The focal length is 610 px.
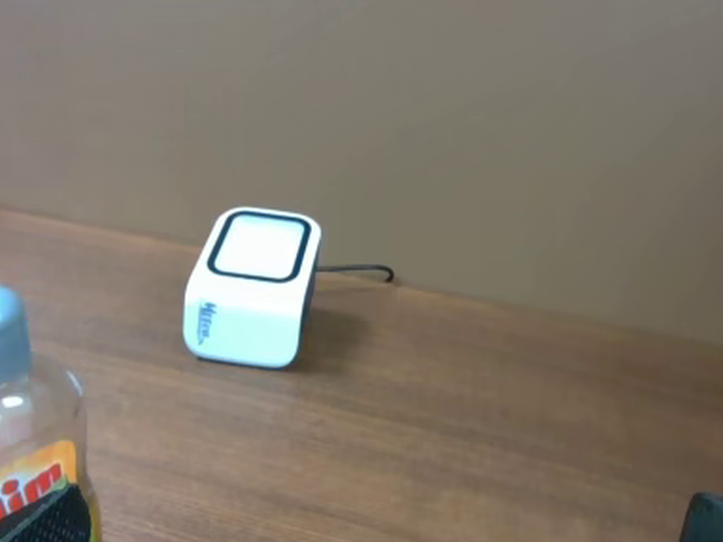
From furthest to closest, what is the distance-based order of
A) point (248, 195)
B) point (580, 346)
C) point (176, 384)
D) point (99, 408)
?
point (248, 195), point (580, 346), point (176, 384), point (99, 408)

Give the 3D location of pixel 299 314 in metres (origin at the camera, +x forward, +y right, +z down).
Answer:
(0.457, -0.046, 0.033)

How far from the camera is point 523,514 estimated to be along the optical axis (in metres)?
0.35

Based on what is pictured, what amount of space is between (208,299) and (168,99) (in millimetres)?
274

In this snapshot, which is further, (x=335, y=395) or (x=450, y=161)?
(x=450, y=161)

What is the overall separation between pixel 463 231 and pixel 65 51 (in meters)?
0.44

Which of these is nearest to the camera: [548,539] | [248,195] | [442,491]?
[548,539]

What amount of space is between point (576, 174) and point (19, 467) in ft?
1.64

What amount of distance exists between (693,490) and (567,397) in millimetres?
113

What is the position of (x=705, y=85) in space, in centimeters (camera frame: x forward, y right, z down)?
(50.8, 29.0, -15.6)

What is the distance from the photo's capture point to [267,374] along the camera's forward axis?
0.47 m

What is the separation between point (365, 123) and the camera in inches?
23.33

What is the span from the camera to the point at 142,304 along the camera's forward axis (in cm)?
54.9

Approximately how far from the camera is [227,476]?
14.22 inches

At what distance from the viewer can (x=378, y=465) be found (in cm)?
38.2

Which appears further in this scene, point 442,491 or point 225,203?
point 225,203

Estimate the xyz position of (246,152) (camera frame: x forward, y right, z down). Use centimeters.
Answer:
(63.4, -11.6, -12.0)

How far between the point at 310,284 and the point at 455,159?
7.82 inches

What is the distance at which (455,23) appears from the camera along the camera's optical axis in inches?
21.26

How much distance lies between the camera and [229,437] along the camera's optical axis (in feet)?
1.29

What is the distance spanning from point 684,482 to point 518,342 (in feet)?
0.62

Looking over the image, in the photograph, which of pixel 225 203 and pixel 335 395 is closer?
pixel 335 395

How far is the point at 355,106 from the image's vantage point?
58.9cm
